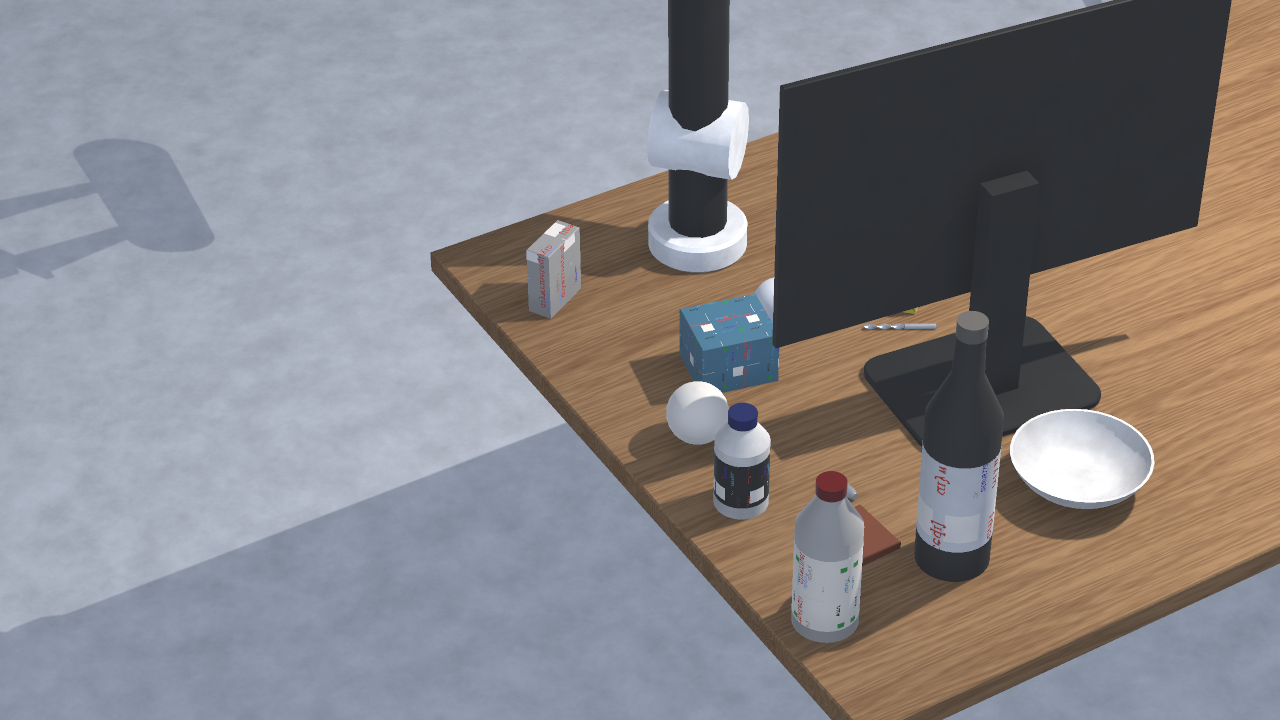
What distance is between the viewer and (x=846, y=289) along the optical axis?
2.71 meters

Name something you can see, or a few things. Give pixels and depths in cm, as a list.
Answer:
- bottle [960, 463]: 255.5 cm

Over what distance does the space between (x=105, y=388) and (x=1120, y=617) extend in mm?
1902

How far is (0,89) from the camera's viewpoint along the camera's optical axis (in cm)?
465.2

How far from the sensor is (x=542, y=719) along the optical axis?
3.46 m

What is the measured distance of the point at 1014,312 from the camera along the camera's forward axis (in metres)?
2.80

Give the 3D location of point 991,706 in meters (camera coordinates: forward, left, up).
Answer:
(3.477, -0.460, -0.453)

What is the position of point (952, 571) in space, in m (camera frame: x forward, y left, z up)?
(2.643, -0.311, -0.210)

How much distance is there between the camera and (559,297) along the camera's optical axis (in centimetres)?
299.2

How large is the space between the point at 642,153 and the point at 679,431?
1.75 m

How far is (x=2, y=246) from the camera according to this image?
428.9 centimetres

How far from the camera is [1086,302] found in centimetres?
300.7

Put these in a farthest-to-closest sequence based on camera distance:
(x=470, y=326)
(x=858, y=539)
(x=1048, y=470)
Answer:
(x=470, y=326) > (x=1048, y=470) > (x=858, y=539)

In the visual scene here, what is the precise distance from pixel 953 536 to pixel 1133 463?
0.861 ft

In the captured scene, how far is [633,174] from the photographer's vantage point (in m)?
4.43

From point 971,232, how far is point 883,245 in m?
0.10

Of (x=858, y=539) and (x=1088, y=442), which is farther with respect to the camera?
(x=1088, y=442)
